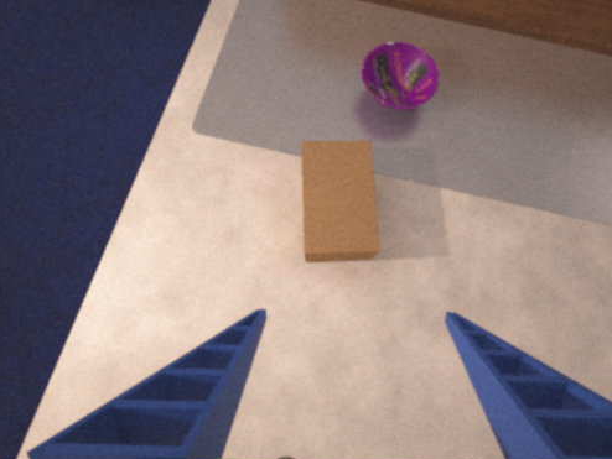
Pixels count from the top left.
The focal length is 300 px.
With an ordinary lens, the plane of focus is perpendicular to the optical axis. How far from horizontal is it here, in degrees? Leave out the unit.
15

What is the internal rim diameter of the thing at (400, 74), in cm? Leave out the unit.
12

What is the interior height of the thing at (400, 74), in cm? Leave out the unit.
4

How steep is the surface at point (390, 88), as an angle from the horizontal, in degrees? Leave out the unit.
1

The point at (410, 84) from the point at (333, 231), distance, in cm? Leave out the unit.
31

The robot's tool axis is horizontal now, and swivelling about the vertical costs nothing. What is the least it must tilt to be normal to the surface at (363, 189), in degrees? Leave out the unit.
90

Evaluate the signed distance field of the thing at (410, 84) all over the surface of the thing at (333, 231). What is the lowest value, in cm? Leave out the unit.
8

